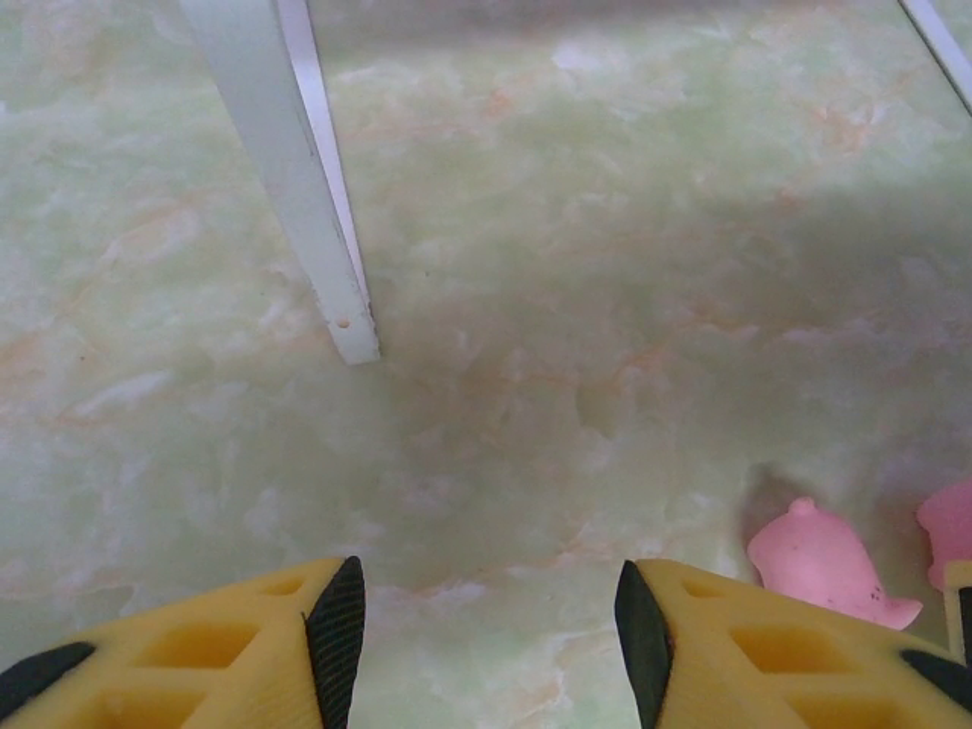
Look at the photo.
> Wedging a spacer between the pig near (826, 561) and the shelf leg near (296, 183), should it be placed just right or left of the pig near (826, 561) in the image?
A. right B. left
B.
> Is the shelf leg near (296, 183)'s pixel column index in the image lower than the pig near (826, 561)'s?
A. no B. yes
B.
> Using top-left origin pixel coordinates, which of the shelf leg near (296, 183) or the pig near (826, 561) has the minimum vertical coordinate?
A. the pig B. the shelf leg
B.
